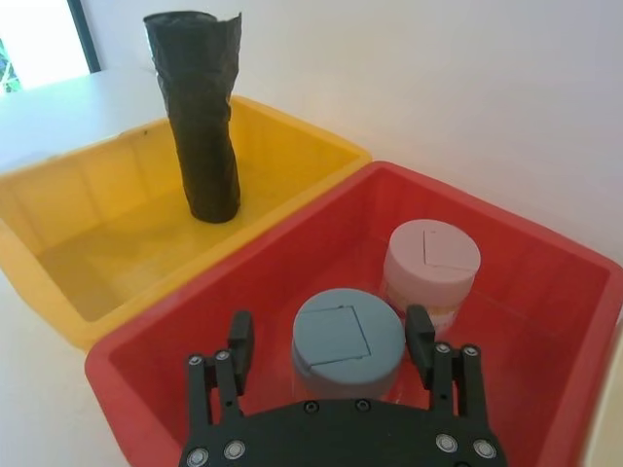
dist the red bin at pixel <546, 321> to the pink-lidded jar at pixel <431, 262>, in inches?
4.7 inches or so.
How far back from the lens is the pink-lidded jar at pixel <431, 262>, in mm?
I'd estimate 202 millimetres.
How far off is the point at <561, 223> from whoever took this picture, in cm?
Estimated at 30.8 centimetres.
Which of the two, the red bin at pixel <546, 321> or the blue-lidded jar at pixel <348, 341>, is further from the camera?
The red bin is further.
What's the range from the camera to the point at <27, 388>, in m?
0.226 metres, roughly.
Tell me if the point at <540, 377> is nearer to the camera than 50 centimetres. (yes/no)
Yes
